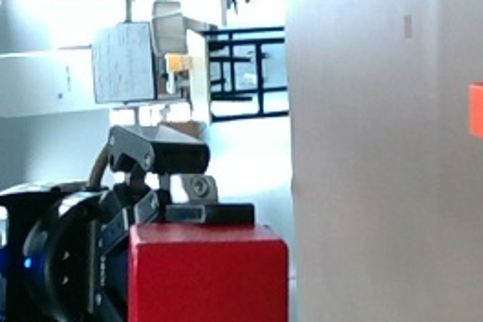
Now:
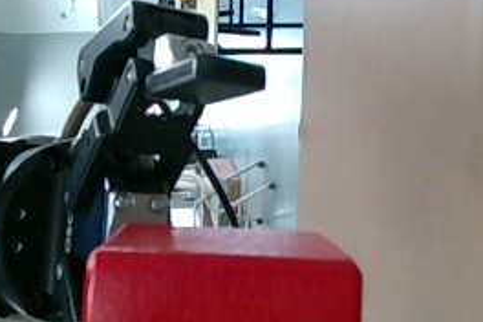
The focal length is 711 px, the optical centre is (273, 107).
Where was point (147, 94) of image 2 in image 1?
moved
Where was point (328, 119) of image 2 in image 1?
[316, 173]
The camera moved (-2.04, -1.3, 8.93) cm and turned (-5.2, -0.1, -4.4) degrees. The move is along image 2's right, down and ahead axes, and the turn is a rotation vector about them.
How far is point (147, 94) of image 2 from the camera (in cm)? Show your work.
Same point in image 1: it moved, so can't triangulate
Estimated depth: about 26.9 cm
